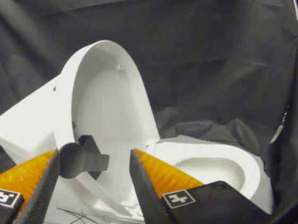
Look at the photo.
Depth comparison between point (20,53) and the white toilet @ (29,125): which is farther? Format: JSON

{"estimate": "point (20,53)"}

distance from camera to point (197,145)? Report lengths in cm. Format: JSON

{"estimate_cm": 54.0}

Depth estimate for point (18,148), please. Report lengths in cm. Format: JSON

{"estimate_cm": 16.6}

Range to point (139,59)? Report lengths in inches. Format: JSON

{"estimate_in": 35.7}

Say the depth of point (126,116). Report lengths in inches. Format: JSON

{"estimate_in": 18.6}

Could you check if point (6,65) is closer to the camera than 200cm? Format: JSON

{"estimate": true}

